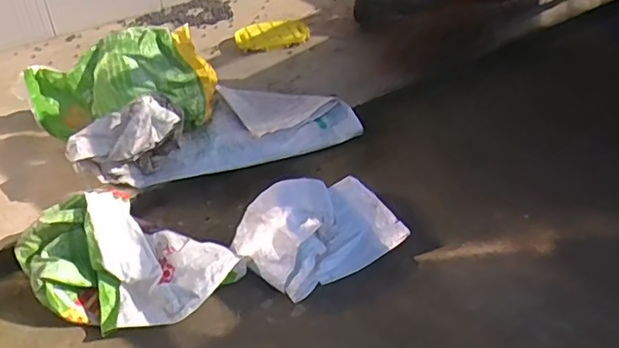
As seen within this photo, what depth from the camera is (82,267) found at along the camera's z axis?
5.360ft

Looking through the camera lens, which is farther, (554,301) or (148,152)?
(148,152)

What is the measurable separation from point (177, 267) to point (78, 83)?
85.8 centimetres

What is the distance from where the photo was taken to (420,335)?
157.1 cm

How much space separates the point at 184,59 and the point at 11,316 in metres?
1.055

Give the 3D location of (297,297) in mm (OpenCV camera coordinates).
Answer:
(-34, 358, 1650)

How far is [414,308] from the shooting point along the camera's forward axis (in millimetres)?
1607

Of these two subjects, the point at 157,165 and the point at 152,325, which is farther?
the point at 157,165

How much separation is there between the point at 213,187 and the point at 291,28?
1093mm

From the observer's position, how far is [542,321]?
67.01 inches

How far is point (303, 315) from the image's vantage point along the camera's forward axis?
162.7cm

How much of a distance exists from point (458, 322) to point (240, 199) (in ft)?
2.783

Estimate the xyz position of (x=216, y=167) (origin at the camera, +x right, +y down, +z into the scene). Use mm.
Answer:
(-344, -25, 2100)

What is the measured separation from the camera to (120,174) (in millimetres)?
1959

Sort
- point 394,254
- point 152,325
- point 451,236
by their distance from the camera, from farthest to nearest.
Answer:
point 451,236 > point 394,254 > point 152,325

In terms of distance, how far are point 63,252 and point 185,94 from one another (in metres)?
0.769

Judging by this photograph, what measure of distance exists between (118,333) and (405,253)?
90.4 cm

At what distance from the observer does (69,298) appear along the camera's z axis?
1586 mm

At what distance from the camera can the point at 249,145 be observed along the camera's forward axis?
215.7 centimetres

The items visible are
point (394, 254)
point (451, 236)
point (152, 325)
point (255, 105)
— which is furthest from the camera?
point (255, 105)

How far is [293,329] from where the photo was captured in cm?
160.0

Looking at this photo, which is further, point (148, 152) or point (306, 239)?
point (148, 152)

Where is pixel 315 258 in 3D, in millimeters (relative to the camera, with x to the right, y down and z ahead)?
(17, 246, 1666)
